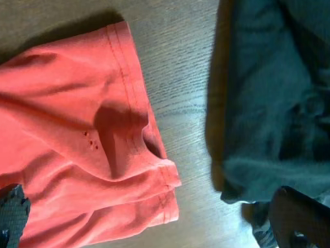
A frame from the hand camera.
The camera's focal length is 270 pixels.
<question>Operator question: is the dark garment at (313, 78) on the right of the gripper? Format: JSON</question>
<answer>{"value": true}</answer>
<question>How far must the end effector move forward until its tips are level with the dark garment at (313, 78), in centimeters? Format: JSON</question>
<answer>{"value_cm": 12.6}</answer>
